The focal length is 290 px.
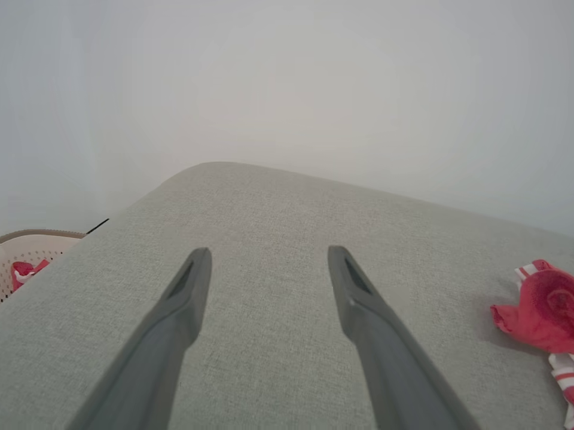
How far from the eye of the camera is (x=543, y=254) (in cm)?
36.9

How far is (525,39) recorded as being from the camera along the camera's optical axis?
0.489 meters

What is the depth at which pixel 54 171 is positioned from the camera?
0.696 metres

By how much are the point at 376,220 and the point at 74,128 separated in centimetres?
76.7

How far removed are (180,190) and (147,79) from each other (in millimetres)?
380

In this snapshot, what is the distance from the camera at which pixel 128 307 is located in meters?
0.246

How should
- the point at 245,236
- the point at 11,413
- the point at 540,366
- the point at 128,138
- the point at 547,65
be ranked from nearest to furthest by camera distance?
the point at 11,413, the point at 540,366, the point at 245,236, the point at 547,65, the point at 128,138

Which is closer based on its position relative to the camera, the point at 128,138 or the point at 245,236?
the point at 245,236

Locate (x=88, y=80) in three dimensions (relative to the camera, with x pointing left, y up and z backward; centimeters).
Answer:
(47.9, 32.4, -67.0)

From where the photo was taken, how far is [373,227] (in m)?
0.383

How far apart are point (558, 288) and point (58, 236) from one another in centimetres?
85.6

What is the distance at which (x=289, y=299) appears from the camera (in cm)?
26.9

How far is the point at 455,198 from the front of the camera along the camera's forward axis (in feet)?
2.146

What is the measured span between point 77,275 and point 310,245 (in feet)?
0.772

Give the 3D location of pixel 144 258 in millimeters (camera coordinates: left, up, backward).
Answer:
(145, -45, -295)

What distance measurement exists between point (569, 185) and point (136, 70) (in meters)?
0.944

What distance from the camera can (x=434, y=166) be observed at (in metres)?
0.629

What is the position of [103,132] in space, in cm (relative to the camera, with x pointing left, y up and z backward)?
(47.7, 21.6, -73.4)

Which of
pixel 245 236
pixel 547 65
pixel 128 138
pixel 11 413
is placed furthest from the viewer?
pixel 128 138

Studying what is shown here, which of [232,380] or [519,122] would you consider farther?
[519,122]

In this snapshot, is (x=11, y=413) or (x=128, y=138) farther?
(x=128, y=138)

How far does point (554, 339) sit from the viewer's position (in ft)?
0.778

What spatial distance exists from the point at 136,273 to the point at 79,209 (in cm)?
70.2
